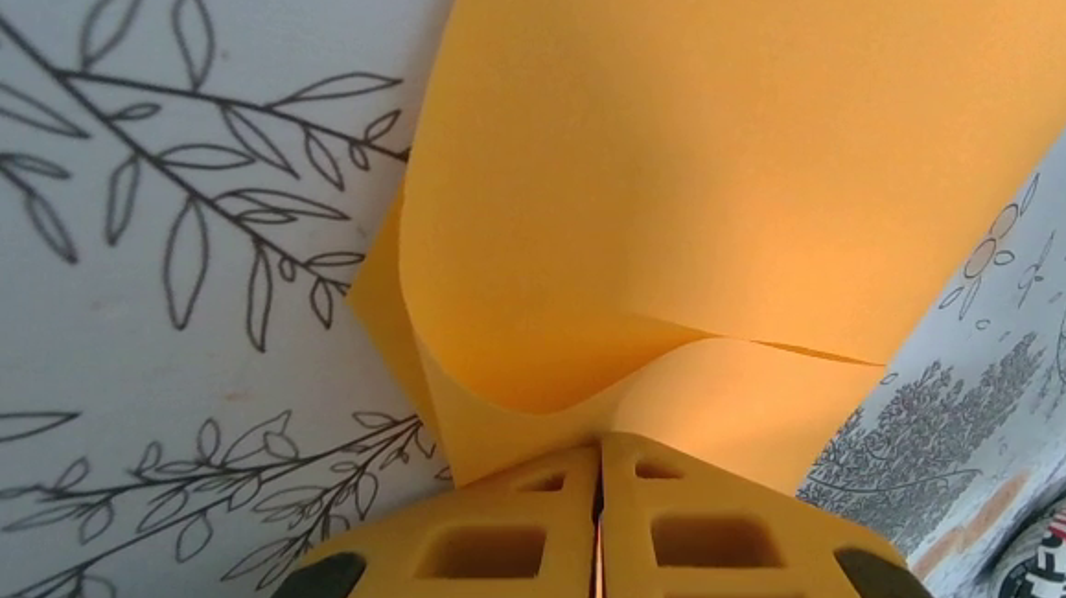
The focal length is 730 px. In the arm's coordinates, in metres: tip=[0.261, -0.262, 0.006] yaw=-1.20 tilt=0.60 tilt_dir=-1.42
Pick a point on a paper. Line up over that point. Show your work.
Paper: pixel (783, 13)
Where the gripper would land: (592, 468)
Gap right in the picture ≈ 0.024 m
Gap up in the picture ≈ 0.056 m
Picture right, in the arm's axes = (cos(yaw), sin(yaw)) = (cos(-1.20), sin(-1.20)) = (0.362, -0.932)
Picture up, in the arm's axes = (-sin(yaw), cos(yaw)) = (0.932, 0.362)
Move = gap right · picture right + gap up · picture up = 0.024 · (0.362, -0.932) + 0.056 · (0.932, 0.362) = (0.061, -0.002) m
New position = tip + move = (0.261, -0.262) + (0.061, -0.002) = (0.322, -0.264) m
Distance to move = √(0.061² + (-0.002)²) = 0.061 m
Lined up to begin with (within 0.02 m)? 0.061 ≥ 0.02, so no
